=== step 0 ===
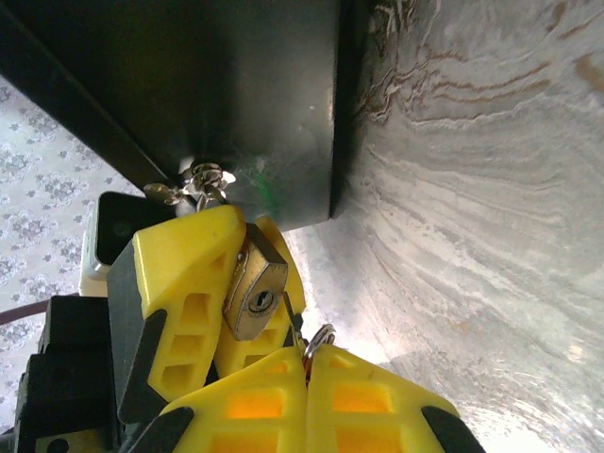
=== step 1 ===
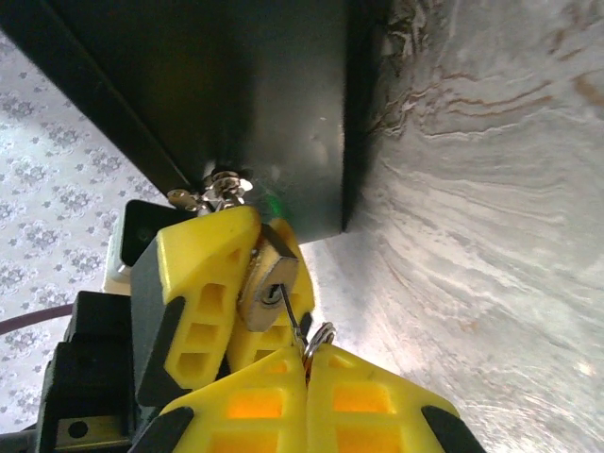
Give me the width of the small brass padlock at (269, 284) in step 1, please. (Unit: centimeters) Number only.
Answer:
1.5
